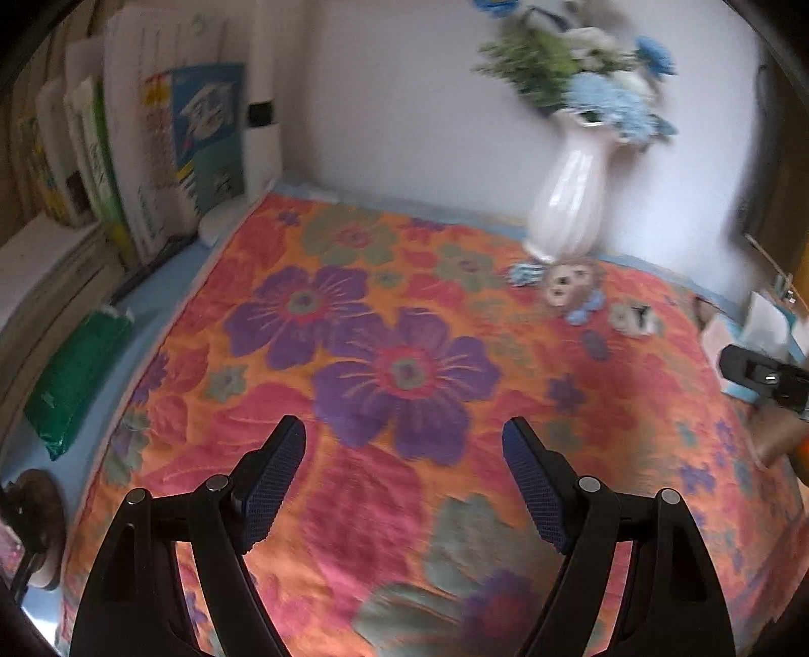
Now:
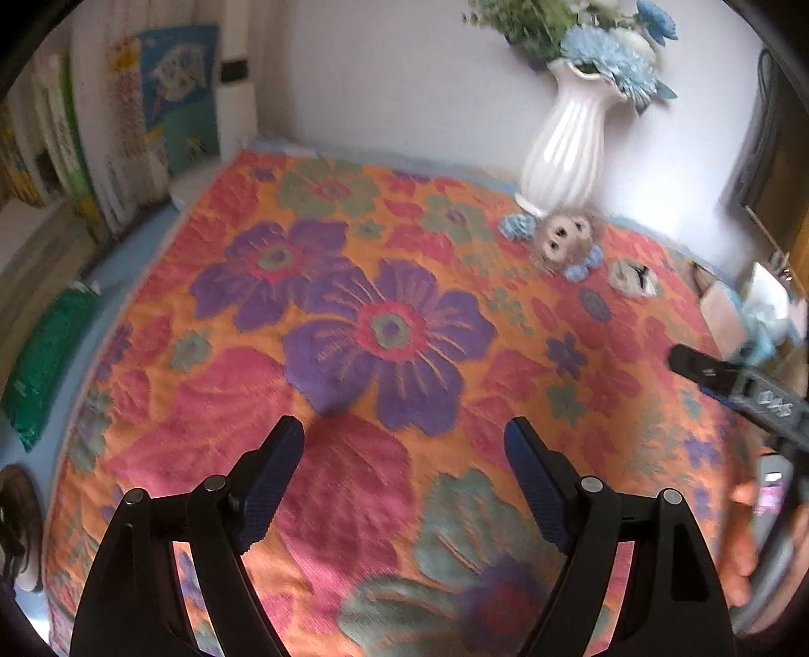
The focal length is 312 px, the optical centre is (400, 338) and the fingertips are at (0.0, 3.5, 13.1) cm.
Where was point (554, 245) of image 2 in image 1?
[557, 292]
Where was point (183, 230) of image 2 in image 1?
[215, 268]
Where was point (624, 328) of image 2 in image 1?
[623, 366]
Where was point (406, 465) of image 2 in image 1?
[418, 489]
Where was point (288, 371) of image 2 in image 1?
[316, 406]
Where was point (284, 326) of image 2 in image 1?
[313, 367]
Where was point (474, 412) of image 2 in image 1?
[479, 446]
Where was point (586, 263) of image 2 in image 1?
[588, 307]
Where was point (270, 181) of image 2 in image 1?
[296, 226]
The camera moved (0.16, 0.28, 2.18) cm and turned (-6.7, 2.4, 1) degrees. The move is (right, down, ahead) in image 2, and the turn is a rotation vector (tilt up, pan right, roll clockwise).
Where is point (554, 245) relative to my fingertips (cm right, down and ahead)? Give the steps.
Match in image 1: (557, 292)
Lens distortion: too large to triangulate
Estimated depth: about 20.0 cm
Right of the camera: about 11.2 cm
Down from the camera: about -6.8 cm
From the fingertips = (right, down, depth) - fingertips = (11.2, -6.8, 20.0) - (0.0, 3.5, 13.1) = (11.2, -10.3, 6.9) cm
Would closing now pinch that exact spot? no
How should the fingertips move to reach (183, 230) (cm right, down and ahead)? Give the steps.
Match in image 1: (215, 268)
Lens distortion: too large to triangulate
Estimated depth: about 19.0 cm
Right of the camera: about -17.0 cm
Down from the camera: about -8.5 cm
From the fingertips = (right, down, depth) - fingertips = (-17.0, -8.5, 19.0) - (0.0, 3.5, 13.1) = (-17.0, -12.0, 5.9) cm
Would closing now pinch that exact spot? no
